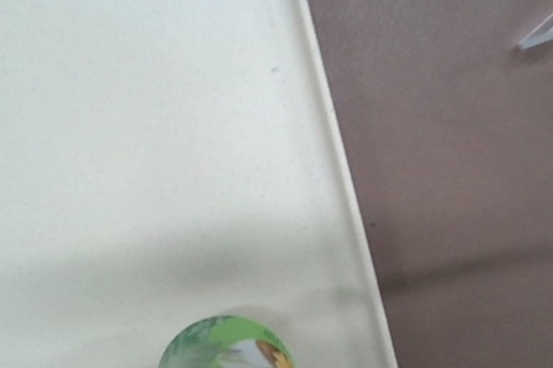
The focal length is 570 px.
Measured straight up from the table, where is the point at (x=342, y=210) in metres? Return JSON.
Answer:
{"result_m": 0.000}
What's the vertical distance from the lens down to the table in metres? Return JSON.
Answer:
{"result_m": 0.242}
